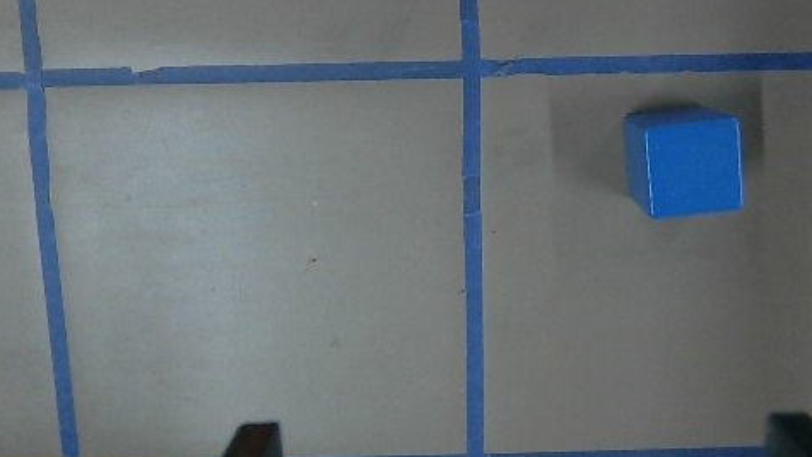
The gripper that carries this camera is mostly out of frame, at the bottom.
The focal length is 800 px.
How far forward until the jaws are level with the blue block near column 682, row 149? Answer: Around 24.8 cm forward.
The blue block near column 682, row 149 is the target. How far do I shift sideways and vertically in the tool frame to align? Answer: Move the gripper 10.0 cm to the right and 3.0 cm up.
